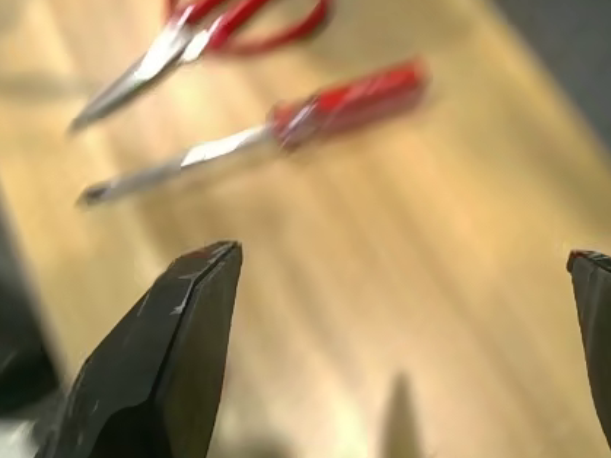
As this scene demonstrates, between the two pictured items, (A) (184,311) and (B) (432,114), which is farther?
(B) (432,114)

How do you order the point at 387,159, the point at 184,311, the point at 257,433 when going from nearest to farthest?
the point at 184,311 → the point at 257,433 → the point at 387,159

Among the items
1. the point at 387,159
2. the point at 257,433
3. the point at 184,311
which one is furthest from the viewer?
the point at 387,159

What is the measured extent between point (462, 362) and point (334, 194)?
4.11 inches

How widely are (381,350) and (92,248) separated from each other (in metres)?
0.144

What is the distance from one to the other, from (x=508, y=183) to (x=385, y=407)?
0.446 feet

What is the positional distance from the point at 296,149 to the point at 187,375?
0.224m

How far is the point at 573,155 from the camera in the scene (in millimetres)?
309

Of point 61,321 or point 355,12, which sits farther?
point 355,12

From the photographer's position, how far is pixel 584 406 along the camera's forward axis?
0.815 feet

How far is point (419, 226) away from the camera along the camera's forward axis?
0.289 metres

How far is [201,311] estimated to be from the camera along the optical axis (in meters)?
0.104

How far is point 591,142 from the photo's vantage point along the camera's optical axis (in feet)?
1.006

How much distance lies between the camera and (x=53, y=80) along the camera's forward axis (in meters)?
0.325

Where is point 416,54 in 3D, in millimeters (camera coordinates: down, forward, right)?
(-103, 339, 66)

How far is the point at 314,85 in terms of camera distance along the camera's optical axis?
1.080ft

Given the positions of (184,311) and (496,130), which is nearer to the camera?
(184,311)

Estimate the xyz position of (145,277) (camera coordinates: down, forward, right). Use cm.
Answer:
(2.3, 27.7, -7.4)

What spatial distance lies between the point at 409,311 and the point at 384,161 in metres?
0.084

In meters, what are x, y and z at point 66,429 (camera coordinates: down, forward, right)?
(0.027, 0.079, -0.032)

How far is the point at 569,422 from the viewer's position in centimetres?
24.6

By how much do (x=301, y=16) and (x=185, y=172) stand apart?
0.125m

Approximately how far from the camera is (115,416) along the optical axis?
3.21 inches
